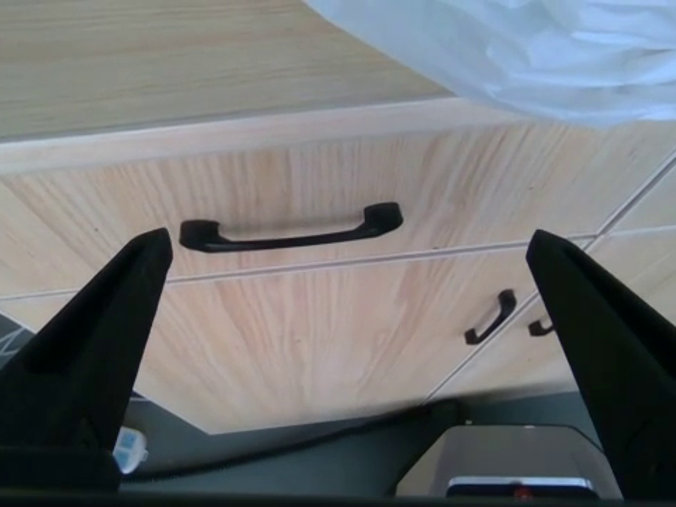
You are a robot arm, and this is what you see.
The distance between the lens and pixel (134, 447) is 0.926 metres.
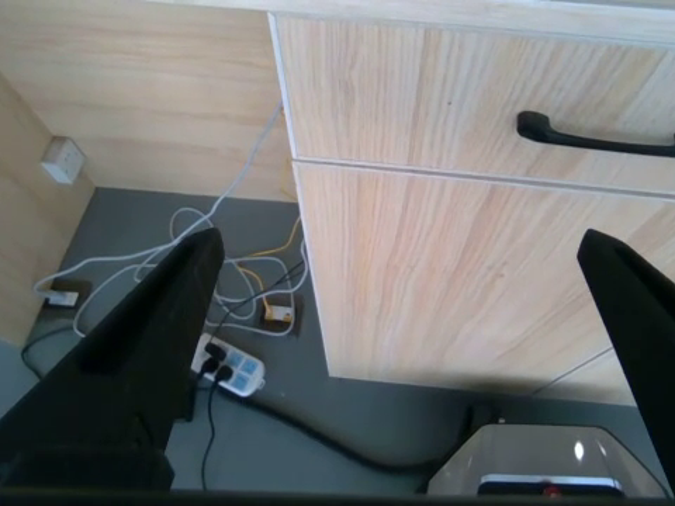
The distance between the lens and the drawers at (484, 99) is 0.287 metres.
